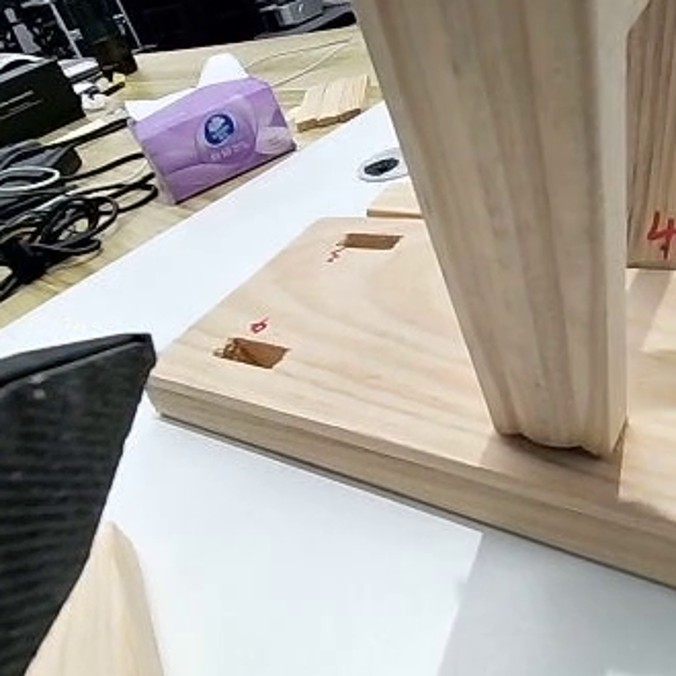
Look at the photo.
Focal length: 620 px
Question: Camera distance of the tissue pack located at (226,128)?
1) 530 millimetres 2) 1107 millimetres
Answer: 1

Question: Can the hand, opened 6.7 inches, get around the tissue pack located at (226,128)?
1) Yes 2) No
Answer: 1

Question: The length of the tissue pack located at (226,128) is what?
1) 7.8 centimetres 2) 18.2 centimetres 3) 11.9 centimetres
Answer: 3

